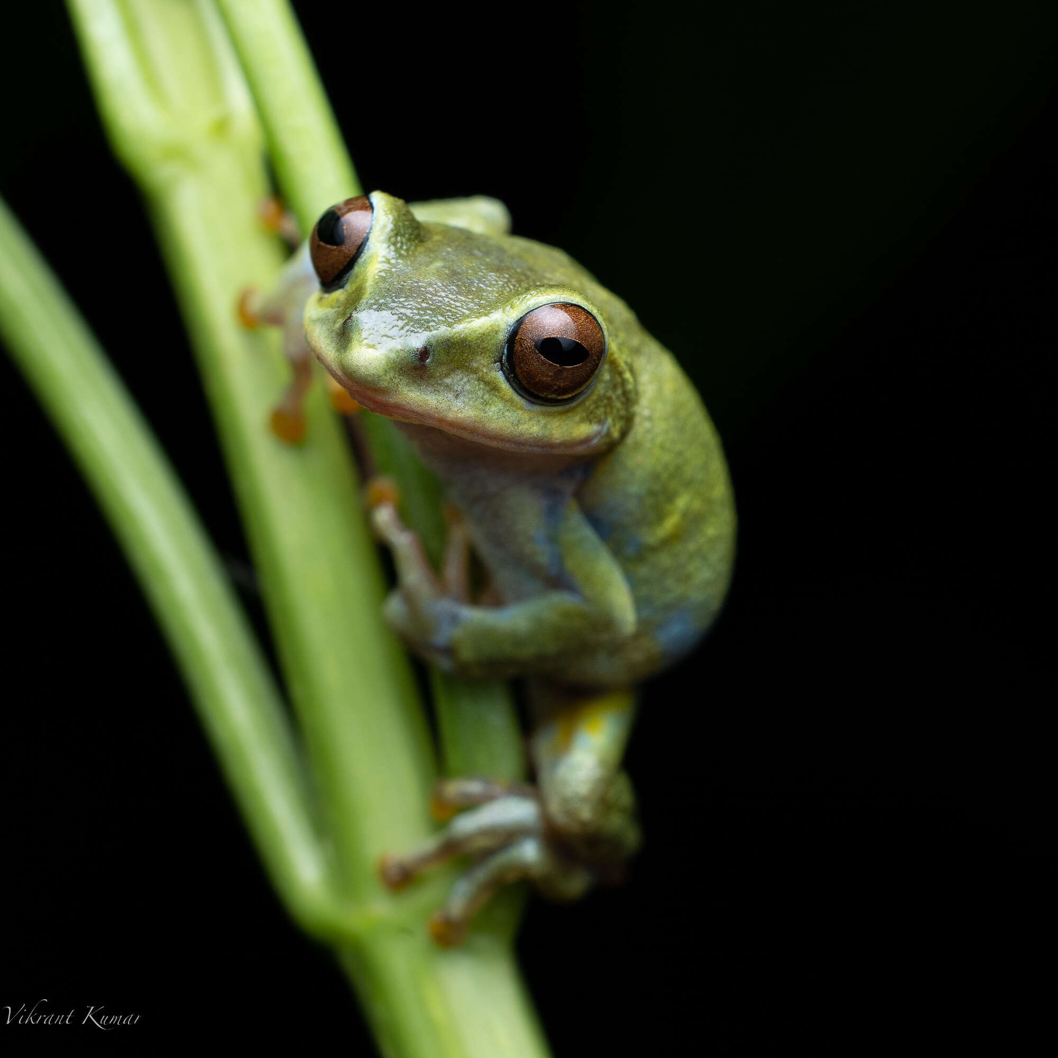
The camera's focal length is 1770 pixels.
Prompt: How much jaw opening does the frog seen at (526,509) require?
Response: Roughly 1.9 cm

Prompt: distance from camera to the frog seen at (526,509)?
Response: Roughly 9.5 cm

